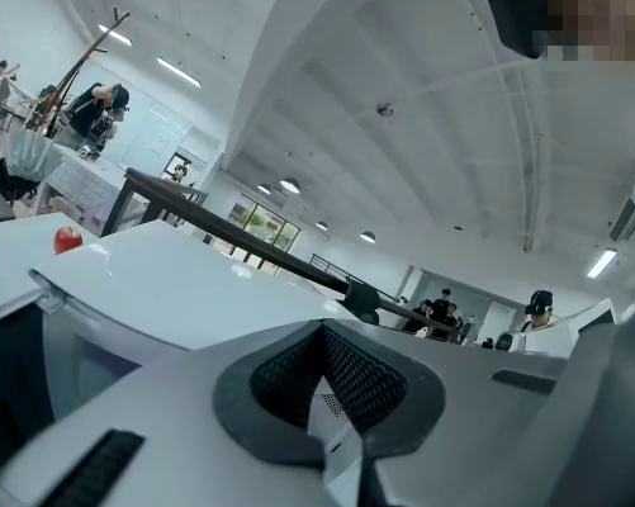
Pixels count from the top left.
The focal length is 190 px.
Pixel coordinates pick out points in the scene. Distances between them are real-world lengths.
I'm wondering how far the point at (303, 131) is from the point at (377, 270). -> 4.61 m
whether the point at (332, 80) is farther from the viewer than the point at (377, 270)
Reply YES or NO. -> NO
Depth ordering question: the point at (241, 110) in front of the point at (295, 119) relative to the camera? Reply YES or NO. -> YES
